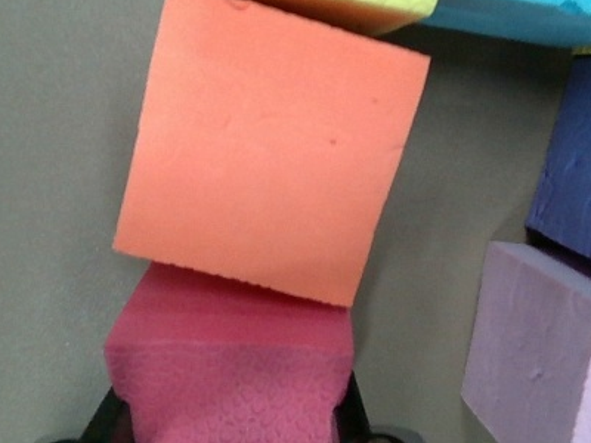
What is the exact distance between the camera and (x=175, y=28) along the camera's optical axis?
117 mm

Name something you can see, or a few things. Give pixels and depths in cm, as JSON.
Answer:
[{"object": "orange block", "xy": [271, 154], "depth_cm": 12.7}, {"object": "red block", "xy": [226, 421], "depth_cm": 13.3}]

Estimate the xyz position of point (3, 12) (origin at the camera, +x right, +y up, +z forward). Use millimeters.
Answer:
(-90, 64, 168)

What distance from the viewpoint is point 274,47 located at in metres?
0.121

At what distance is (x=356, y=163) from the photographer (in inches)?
5.13

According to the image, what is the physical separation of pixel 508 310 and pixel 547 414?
35 millimetres

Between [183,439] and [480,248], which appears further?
[480,248]

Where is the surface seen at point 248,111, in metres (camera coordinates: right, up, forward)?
(-0.010, 0.024, 0.124)

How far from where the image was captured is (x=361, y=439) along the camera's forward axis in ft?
0.396

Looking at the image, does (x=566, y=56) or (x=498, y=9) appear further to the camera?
(x=566, y=56)

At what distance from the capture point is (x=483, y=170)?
0.198 metres

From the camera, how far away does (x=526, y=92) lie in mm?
193

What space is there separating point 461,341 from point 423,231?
45 millimetres

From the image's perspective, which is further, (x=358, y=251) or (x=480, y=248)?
(x=480, y=248)

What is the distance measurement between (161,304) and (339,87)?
0.068 m

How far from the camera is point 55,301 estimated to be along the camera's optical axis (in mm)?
192

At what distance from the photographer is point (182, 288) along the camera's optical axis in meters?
0.149
